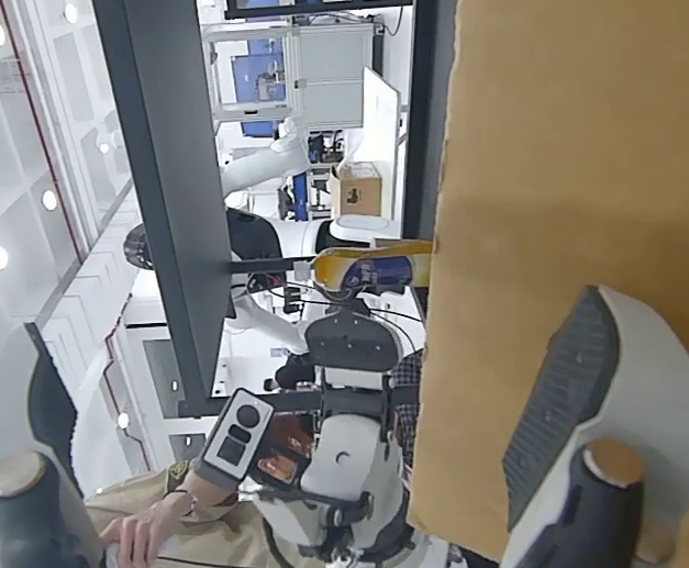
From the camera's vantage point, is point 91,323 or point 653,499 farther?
point 91,323

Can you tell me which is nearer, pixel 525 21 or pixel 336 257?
pixel 525 21

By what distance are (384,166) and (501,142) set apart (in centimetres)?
168.2

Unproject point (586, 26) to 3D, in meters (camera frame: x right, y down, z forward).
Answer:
(0.047, -0.050, 0.103)

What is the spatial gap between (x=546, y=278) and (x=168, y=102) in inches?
19.05

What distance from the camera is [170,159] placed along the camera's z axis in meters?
0.518

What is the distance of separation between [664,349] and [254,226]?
54.13 inches

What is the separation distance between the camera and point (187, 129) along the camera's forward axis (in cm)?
58.7

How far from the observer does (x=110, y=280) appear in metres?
5.214

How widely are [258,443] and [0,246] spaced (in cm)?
541.1

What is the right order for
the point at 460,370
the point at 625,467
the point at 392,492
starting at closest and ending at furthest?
the point at 625,467
the point at 460,370
the point at 392,492

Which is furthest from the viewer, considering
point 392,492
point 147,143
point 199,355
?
point 199,355

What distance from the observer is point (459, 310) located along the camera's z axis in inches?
5.31

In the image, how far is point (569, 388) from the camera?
0.086 m

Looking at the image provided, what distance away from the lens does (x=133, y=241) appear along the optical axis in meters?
1.649

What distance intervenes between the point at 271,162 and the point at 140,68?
111.0 centimetres

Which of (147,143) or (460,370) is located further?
(147,143)

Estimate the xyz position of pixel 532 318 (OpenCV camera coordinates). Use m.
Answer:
(0.043, 0.009, 0.127)

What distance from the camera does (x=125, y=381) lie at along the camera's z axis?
5.480 meters

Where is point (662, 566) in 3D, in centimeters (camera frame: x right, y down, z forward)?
(4.4, 3.9, 7.4)

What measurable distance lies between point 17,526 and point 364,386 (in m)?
0.262

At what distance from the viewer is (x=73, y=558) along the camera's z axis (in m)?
0.068

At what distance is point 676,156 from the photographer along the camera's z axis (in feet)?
0.344
